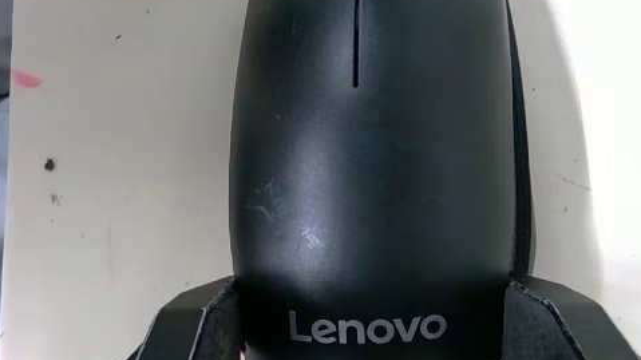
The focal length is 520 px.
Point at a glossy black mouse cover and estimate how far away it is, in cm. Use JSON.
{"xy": [372, 133], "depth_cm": 8.6}
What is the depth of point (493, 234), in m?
0.089
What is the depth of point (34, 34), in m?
0.141
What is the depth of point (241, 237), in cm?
9.6
